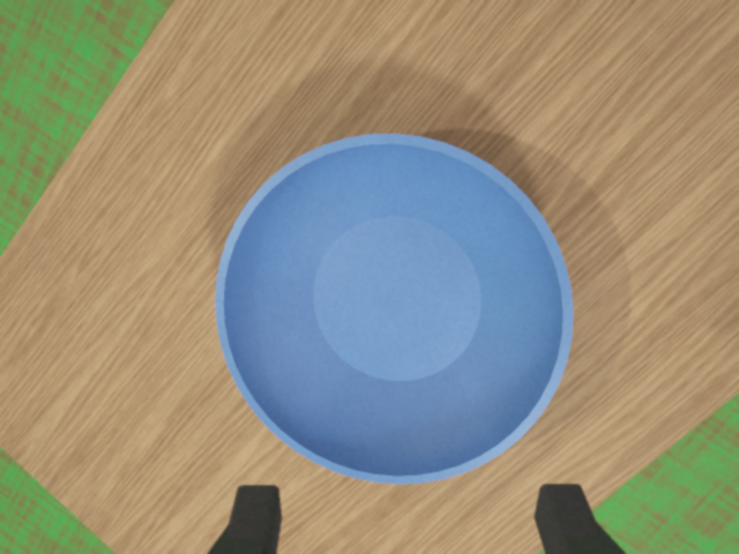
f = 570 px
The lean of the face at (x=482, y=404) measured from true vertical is 46°.
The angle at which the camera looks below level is 75°.
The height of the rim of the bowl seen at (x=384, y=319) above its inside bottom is 1.5 in.
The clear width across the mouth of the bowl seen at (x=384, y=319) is 6.6 in.
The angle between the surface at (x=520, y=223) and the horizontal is 56°.
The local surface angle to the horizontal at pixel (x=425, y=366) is 0°.
